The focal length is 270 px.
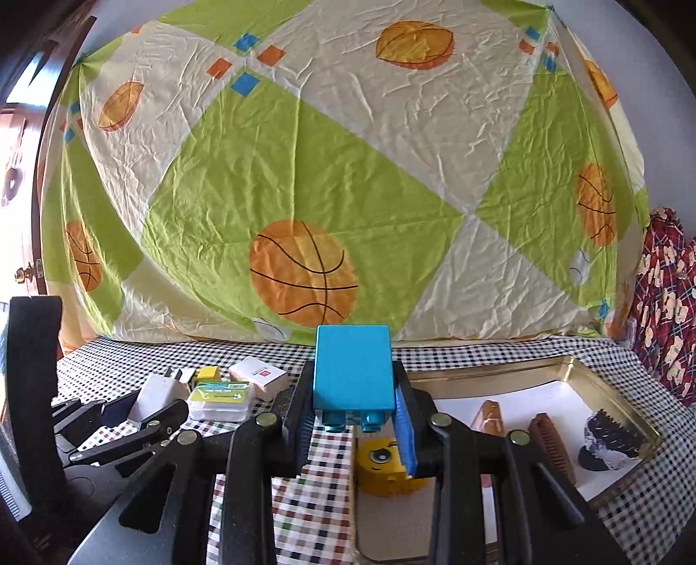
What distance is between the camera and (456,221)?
347 mm

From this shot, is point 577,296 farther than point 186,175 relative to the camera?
Yes

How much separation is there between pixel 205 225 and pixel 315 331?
0.781 feet

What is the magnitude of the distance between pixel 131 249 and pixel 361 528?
1.826ft

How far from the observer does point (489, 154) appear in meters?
0.317

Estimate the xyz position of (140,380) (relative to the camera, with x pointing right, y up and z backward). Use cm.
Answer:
(-33.3, -12.9, -31.3)

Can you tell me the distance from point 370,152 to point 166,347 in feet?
1.621

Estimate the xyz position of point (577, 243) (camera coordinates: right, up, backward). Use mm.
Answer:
(406, 101, -345)

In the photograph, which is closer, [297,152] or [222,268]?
[297,152]

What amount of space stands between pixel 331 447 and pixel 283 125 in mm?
404

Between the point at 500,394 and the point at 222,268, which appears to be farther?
the point at 222,268

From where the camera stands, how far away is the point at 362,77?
290 millimetres

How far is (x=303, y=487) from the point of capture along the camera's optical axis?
18.4cm

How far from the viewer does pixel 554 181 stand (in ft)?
1.050

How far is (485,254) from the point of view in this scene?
1.177 feet

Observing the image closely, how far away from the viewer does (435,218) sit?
1.138 feet

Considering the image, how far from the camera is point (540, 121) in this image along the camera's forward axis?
0.957 feet

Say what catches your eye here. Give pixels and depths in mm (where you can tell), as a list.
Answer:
- blue toy brick (353, 370): 103 mm
- black clip (614, 435)
- yellow face block (383, 465): 170 mm
- brown comb (550, 443): 171 mm
- gold tin (596, 385)
- green-labelled box (220, 400): 260 mm
